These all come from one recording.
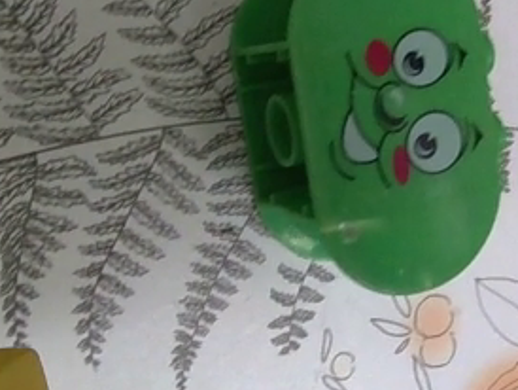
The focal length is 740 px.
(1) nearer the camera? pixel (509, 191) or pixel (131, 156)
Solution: pixel (131, 156)
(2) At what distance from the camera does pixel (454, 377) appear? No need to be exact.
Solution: about 17 centimeters
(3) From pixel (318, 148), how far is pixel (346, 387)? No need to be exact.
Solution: about 7 centimeters
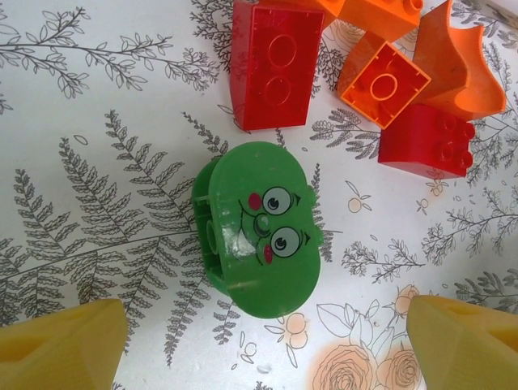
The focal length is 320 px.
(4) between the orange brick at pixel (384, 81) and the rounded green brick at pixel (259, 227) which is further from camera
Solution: the orange brick
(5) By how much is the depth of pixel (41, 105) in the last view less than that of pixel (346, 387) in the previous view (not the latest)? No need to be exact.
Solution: 5 centimeters
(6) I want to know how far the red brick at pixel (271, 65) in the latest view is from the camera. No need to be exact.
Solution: about 13 centimeters
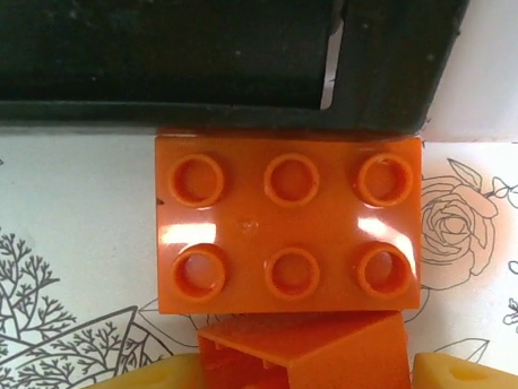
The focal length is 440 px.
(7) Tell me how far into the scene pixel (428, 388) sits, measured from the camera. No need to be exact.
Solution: about 8 centimeters
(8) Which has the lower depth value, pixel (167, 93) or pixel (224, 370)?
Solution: pixel (167, 93)
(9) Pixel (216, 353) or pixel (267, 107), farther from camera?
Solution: pixel (216, 353)
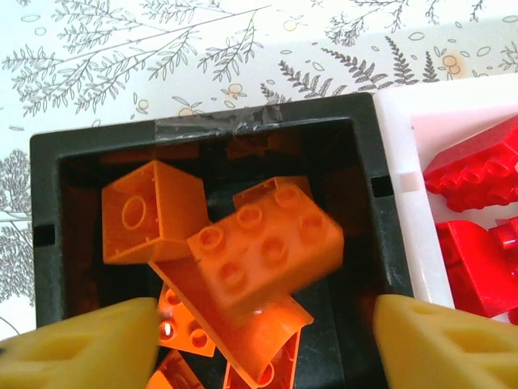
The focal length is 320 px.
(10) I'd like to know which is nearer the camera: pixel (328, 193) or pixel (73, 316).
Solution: pixel (73, 316)
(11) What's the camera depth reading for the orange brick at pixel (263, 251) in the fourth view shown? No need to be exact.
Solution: about 11 centimeters
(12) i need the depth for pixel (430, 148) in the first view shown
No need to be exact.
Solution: about 13 centimeters
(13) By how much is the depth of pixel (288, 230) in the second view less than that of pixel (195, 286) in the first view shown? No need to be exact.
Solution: 3 centimeters
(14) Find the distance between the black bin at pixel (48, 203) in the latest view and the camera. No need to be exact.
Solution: about 10 centimeters
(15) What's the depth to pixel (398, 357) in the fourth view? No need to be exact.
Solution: about 8 centimeters
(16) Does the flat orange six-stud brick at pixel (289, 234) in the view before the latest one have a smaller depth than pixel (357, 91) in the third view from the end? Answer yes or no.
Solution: yes
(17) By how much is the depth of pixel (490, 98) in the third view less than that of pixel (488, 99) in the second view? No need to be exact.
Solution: 11 centimeters
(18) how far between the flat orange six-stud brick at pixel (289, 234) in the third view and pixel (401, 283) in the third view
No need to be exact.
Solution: about 2 centimeters
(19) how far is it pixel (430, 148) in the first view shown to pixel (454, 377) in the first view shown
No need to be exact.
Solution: about 7 centimeters
